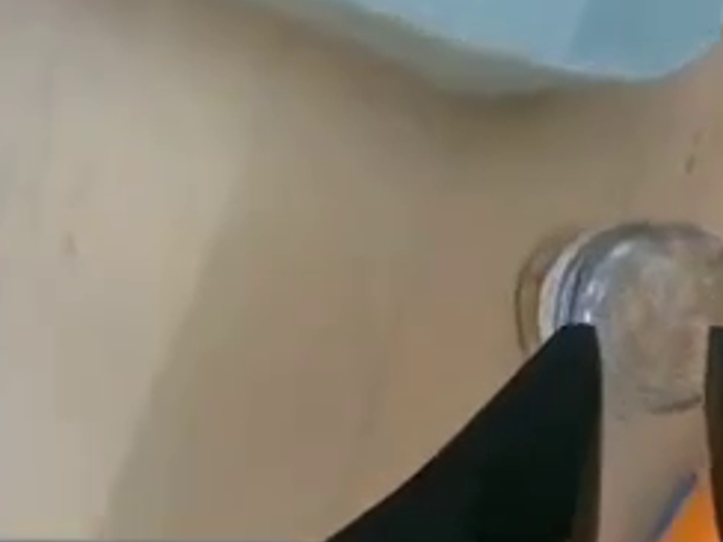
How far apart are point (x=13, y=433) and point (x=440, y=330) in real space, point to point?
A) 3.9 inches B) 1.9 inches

A

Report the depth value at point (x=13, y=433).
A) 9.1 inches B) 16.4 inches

A

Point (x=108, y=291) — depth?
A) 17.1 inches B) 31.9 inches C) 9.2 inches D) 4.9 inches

C

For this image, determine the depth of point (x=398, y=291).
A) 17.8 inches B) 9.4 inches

B

